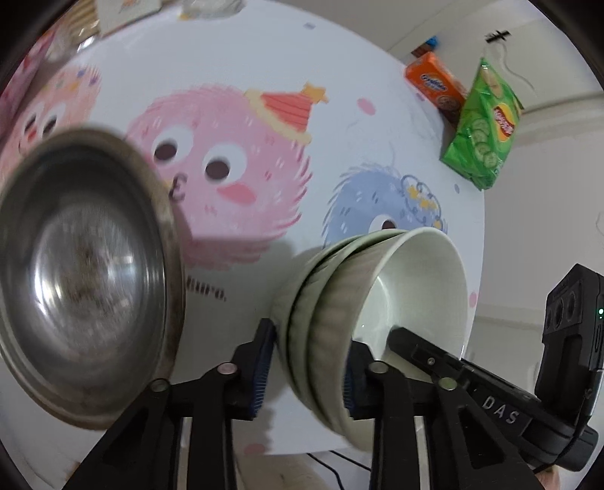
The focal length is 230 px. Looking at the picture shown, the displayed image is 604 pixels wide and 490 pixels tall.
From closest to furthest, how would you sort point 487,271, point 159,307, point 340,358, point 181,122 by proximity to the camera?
point 340,358 → point 159,307 → point 181,122 → point 487,271

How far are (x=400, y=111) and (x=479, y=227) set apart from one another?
220mm

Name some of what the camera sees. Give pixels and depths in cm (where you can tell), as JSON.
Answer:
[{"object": "steel bowl", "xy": [83, 275]}, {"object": "stacked green bowls", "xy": [362, 302]}, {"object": "cartoon-print table", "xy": [340, 68], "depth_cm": 19.9}]

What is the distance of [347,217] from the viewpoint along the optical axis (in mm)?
196

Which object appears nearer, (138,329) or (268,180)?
(138,329)

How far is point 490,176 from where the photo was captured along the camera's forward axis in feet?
0.819

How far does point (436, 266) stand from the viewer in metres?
0.123

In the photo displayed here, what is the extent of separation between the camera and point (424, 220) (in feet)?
0.770

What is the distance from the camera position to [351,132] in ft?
0.655

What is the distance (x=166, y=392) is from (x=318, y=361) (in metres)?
0.058

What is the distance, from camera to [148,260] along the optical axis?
13.0cm

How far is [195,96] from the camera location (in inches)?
5.66

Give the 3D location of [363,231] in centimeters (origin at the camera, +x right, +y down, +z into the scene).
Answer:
(5.3, -3.0, 20.2)

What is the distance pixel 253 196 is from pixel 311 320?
110 mm

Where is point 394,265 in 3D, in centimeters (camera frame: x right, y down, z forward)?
(5.7, 0.0, 13.9)

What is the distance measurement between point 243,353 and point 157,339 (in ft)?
0.171

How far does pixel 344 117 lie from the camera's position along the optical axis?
7.76 inches

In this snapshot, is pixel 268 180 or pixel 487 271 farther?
pixel 487 271
